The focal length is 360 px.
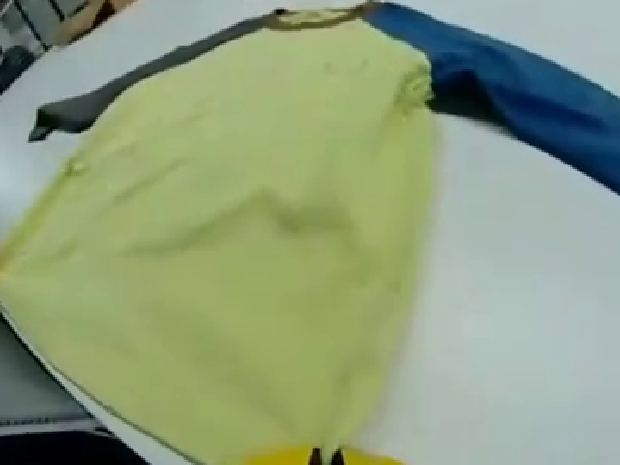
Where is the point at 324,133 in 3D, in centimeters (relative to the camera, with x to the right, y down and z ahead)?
(0.9, -6.4, 23.1)

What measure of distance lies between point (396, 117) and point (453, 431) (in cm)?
17.9

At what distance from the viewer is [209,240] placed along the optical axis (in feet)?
0.665

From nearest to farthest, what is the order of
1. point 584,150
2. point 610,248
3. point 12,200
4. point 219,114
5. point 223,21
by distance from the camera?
point 610,248
point 584,150
point 219,114
point 12,200
point 223,21

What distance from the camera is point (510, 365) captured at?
0.406 ft

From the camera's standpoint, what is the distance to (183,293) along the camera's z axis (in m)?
0.184

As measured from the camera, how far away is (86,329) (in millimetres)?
187

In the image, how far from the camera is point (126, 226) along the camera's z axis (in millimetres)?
233

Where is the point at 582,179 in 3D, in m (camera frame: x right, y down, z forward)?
(0.155, -0.035, 0.165)

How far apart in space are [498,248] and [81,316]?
24.1cm

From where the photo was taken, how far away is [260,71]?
12.10 inches

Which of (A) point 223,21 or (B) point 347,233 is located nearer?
(B) point 347,233

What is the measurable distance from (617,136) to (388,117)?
161 mm

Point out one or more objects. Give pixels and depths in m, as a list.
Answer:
- brown collar (328,12): 0.361 m
- blue sleeve (596,128): 0.182 m

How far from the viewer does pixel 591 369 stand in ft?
0.363

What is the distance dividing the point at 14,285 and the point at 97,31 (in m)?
1.060

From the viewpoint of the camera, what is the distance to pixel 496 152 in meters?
0.191

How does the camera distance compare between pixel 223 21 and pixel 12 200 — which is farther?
pixel 223 21
